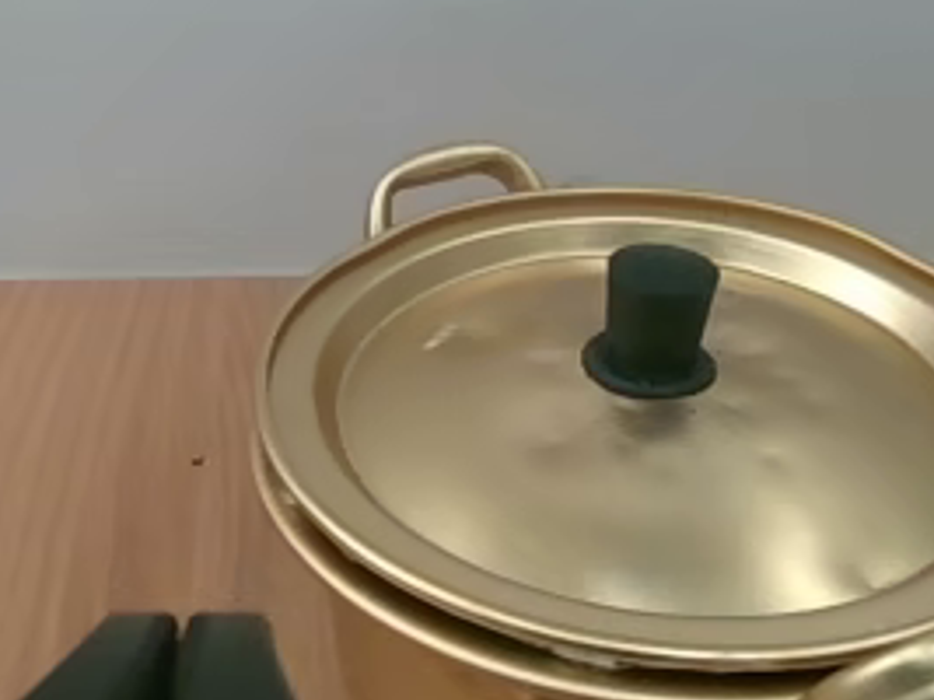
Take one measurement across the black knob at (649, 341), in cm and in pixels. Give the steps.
True size ≈ 3.3 cm
Edges: (647, 400), (653, 243)
Apparent size = √((653 - 647)² + (400 - 243)²) = 157 px
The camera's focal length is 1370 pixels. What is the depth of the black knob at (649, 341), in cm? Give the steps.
Distance from the camera = focal length · true size / apparent size = 1370 · 3.3 / 157 = 28.8 cm
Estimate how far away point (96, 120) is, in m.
0.475
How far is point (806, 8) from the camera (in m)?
0.452
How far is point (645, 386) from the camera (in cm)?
27.8
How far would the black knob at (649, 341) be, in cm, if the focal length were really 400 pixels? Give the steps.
Distance from the camera = focal length · true size / apparent size = 400 · 3.3 / 157 = 8.4 cm
